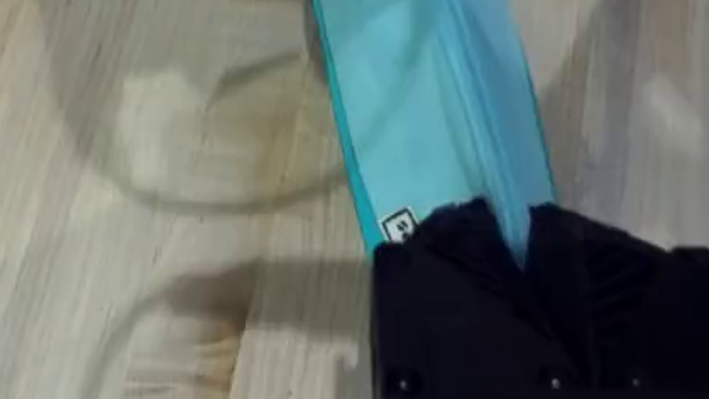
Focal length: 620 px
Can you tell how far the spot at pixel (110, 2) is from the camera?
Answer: That's 30.7 cm.
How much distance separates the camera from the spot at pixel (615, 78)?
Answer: Estimated at 29.9 cm.
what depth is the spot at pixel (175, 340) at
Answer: I'd say 27.6 cm.
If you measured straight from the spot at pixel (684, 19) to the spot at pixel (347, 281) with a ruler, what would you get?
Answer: I'd say 21.4 cm.
